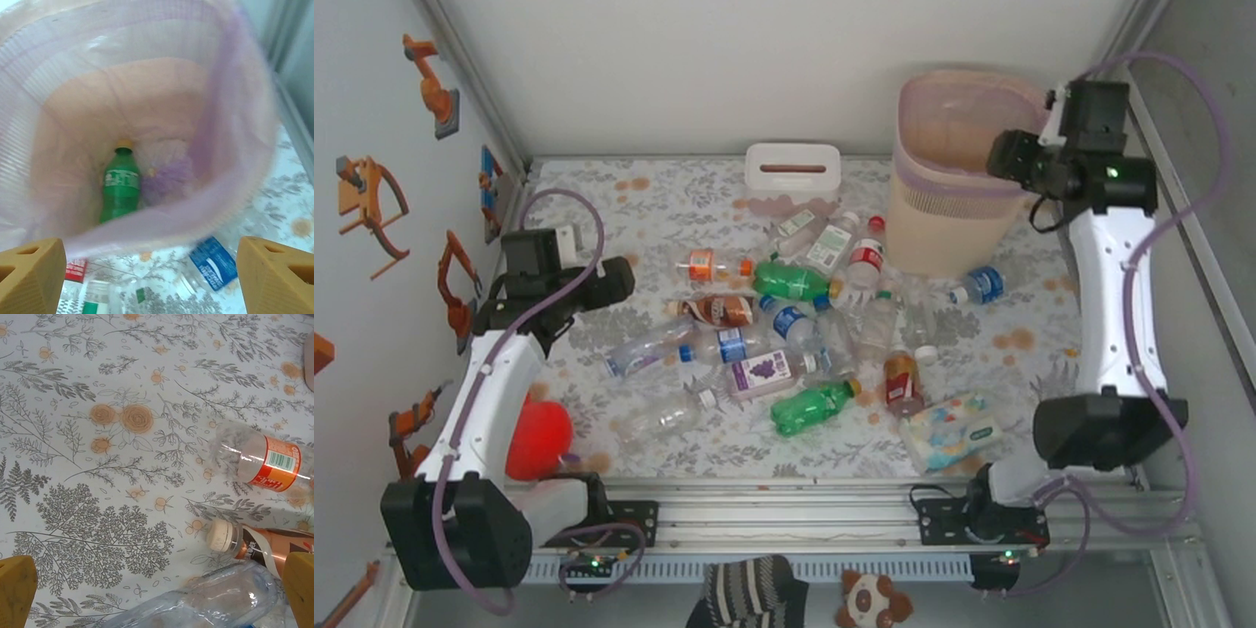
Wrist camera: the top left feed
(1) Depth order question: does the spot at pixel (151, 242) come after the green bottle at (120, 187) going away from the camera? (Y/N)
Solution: N.
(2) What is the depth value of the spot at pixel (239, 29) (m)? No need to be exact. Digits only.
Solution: 0.20
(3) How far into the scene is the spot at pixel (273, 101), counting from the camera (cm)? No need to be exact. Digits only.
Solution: 16
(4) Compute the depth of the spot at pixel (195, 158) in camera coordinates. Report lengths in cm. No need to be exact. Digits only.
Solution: 44
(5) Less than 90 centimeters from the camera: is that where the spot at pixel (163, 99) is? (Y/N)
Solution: Y.
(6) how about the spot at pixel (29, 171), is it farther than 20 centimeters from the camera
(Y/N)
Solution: Y.
